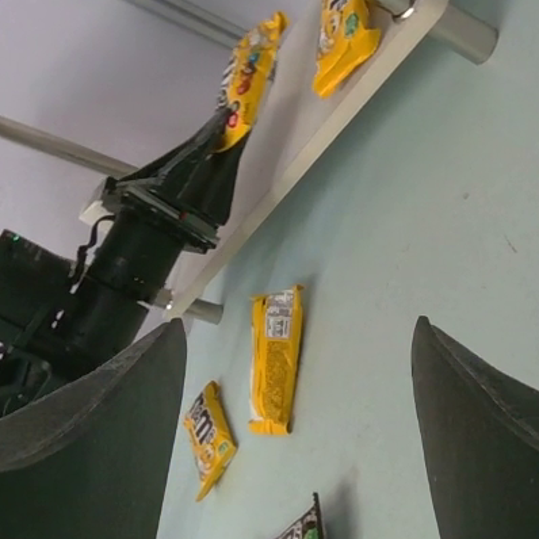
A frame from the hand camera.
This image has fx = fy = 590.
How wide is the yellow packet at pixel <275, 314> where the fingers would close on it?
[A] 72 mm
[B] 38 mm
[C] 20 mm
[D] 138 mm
[B]
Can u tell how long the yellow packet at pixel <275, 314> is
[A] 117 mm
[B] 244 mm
[A]
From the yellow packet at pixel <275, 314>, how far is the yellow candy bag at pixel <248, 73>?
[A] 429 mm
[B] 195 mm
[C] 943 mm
[B]
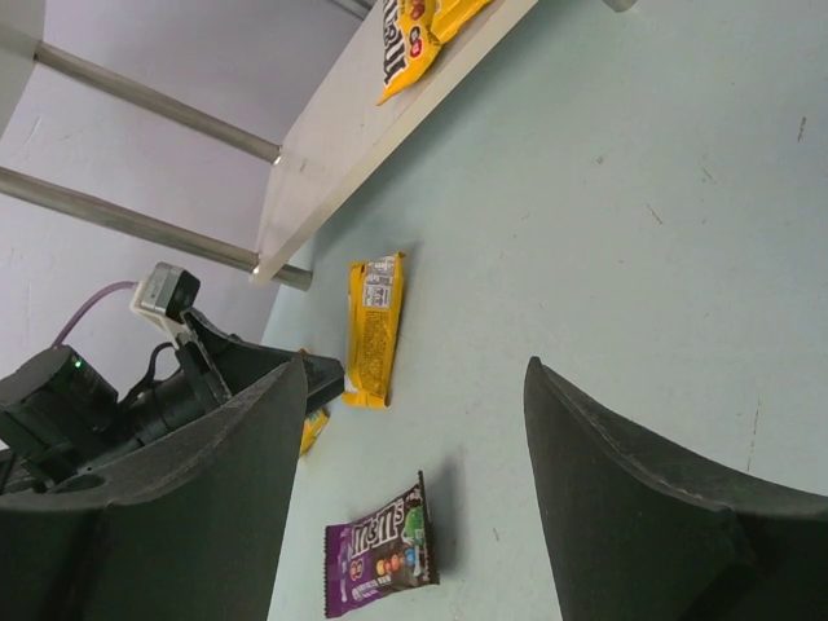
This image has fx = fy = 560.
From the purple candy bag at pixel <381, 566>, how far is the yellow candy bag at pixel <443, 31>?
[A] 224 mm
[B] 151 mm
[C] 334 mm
[C]
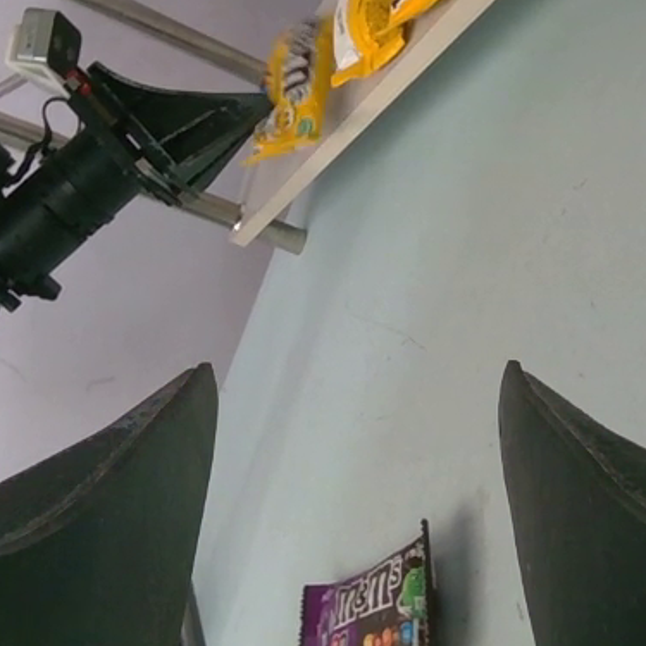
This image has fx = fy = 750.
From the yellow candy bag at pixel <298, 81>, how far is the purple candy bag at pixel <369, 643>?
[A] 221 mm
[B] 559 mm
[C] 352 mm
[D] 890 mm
[C]
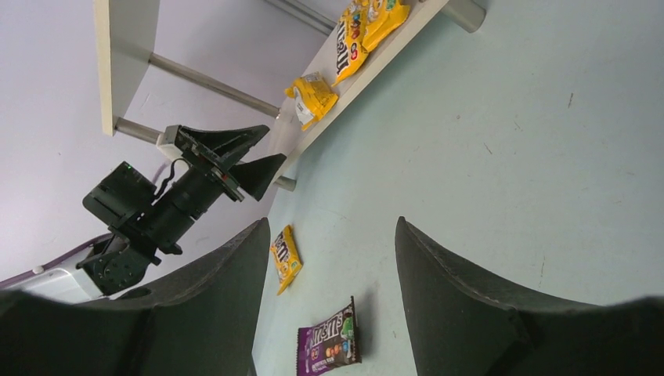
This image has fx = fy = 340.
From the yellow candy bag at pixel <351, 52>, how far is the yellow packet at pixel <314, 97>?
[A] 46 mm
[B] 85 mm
[B]
